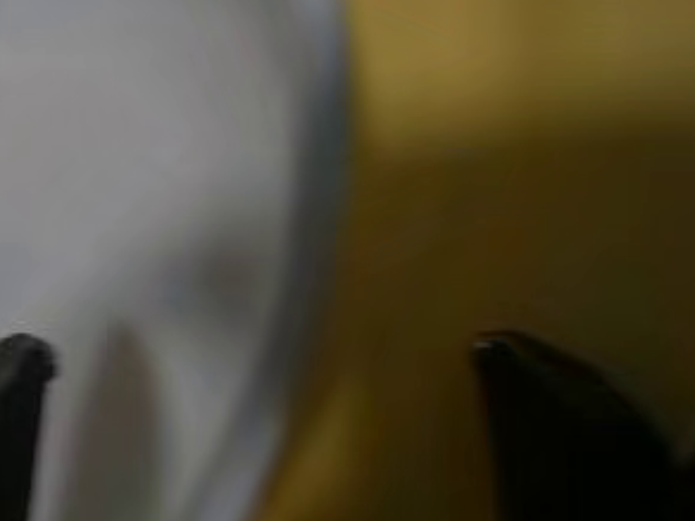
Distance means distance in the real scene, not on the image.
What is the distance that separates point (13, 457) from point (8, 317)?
6.7 cm

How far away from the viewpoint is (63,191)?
15.1 centimetres

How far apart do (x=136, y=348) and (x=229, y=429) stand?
0.054 meters

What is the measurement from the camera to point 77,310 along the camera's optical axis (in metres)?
0.145

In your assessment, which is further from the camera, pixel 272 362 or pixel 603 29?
pixel 603 29

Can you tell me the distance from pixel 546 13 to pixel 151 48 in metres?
0.056

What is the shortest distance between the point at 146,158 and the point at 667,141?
7.1 cm

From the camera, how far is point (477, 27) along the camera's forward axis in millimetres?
140

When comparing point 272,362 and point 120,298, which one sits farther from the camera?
point 120,298

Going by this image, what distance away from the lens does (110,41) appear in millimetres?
148

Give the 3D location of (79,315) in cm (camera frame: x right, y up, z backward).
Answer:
(-4.1, -0.8, -14.5)

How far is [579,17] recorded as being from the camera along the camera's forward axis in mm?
134

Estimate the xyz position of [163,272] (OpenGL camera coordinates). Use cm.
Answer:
(-2.7, -0.2, -13.9)

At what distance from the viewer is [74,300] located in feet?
0.479

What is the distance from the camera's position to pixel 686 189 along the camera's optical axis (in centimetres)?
11.9

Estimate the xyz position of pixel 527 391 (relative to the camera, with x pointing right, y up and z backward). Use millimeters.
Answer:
(17, -13, -98)

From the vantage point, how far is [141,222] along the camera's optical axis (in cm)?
14.3

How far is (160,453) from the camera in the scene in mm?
132
